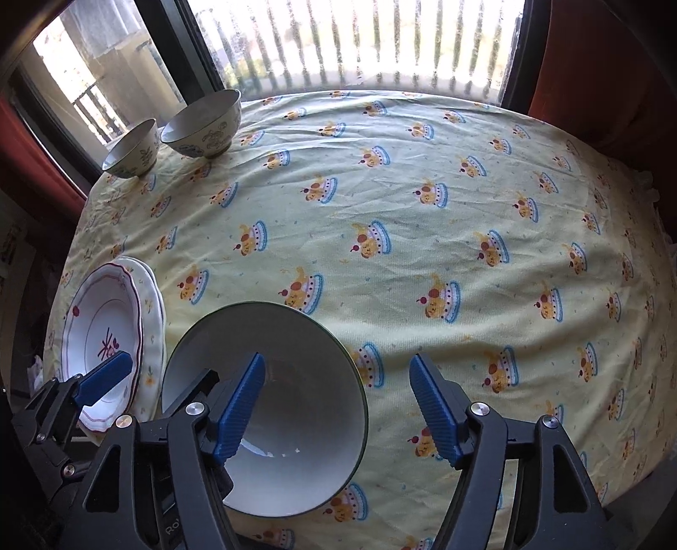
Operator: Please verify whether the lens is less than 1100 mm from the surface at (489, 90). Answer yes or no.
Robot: No.
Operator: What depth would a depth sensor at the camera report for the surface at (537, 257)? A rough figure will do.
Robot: Approximately 206 mm.
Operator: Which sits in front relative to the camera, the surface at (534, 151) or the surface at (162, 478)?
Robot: The surface at (162, 478), by the look of it.
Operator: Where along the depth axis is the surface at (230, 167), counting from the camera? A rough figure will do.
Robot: The camera is 303 mm from the surface at (230, 167).
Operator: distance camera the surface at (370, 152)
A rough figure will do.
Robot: Around 284 mm.
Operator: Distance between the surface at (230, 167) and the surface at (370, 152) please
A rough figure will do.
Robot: The distance is about 180 mm.
